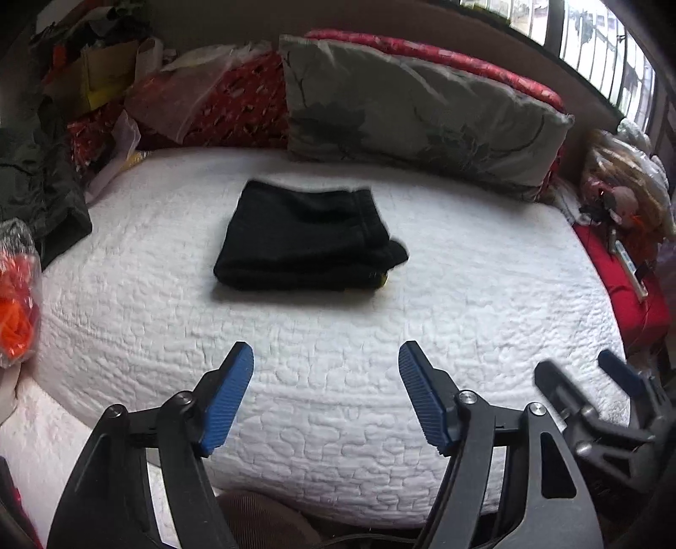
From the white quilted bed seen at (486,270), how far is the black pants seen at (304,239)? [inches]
10.4
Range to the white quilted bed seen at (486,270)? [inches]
13.0
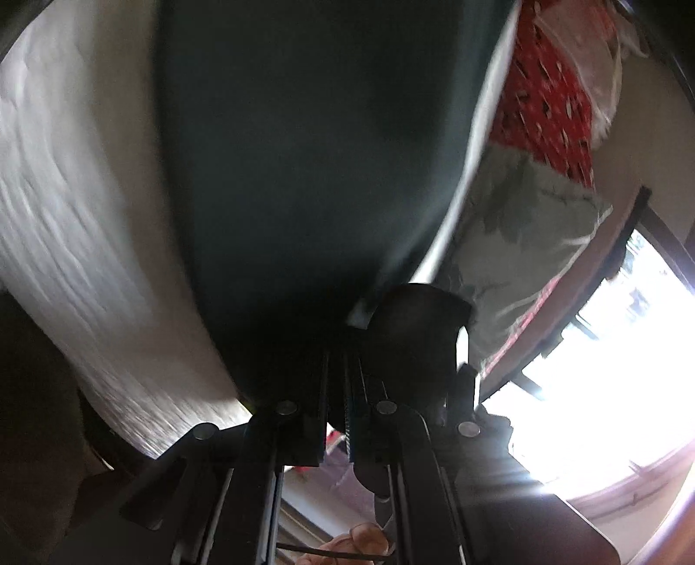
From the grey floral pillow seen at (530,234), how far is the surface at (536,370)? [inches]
41.4
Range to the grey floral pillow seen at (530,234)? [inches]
15.0
